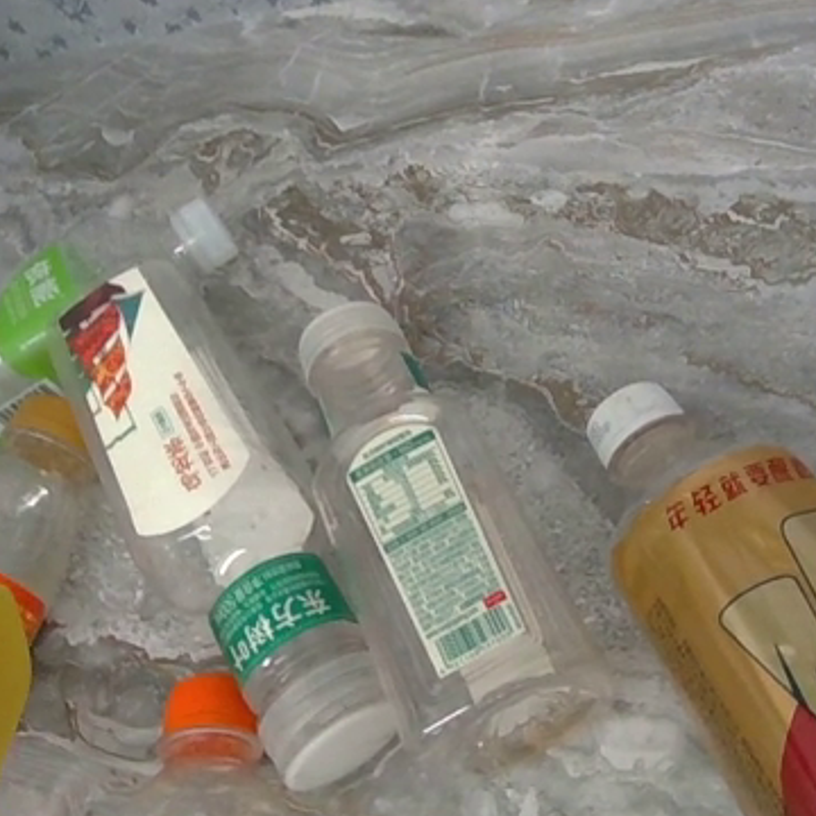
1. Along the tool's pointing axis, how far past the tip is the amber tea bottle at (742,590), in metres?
About 0.091 m
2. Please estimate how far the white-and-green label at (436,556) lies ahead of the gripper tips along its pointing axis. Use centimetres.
About 12.3 cm
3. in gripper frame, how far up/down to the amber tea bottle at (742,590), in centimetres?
8.6 cm down
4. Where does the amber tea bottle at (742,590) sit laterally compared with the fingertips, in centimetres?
7.0 cm to the right
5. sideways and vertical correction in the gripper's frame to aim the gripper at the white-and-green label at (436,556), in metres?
0.004 m to the left and 0.103 m down
